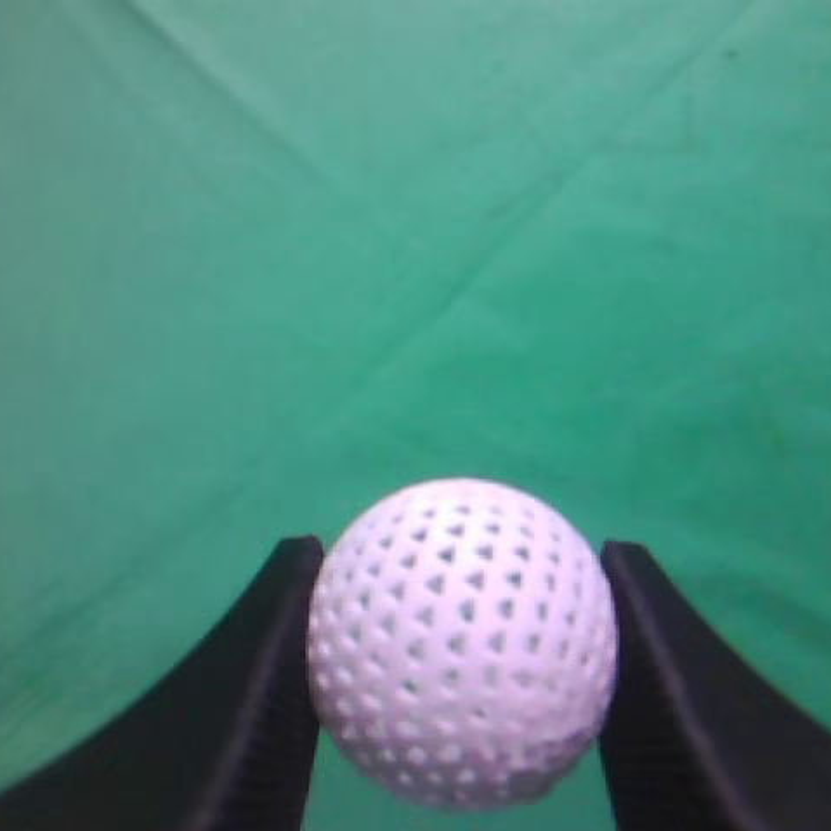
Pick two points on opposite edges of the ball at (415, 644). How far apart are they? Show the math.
True size ≈ 3.5 cm
Endpoints: (307, 644), (616, 644)
Size in pixels = 616 - 307 = 309 px
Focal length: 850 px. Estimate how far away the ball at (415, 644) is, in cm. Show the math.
Depth = focal length · true size / size in pixels = 850 · 3.5 / 309 = 9.6 cm
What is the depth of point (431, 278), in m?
0.285
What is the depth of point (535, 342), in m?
0.282
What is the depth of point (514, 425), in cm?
27.6
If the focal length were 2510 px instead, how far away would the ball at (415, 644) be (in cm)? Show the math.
Depth = focal length · true size / size in pixels = 2510 · 3.5 / 309 = 28.4 cm
